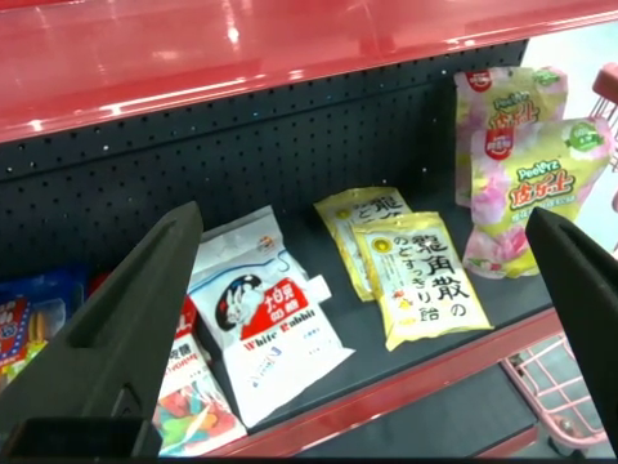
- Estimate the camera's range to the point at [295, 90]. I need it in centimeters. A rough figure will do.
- Looks like 52 centimeters.
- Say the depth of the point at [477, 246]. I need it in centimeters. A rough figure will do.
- The camera is 53 centimeters from the point at [477, 246].
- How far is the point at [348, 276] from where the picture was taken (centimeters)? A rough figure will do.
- Roughly 56 centimeters from the viewpoint.
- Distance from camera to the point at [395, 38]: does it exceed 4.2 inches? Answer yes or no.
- Yes.
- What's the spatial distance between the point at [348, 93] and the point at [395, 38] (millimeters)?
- Roughly 391 millimeters in a straight line.
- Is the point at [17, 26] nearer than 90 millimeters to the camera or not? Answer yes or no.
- No.
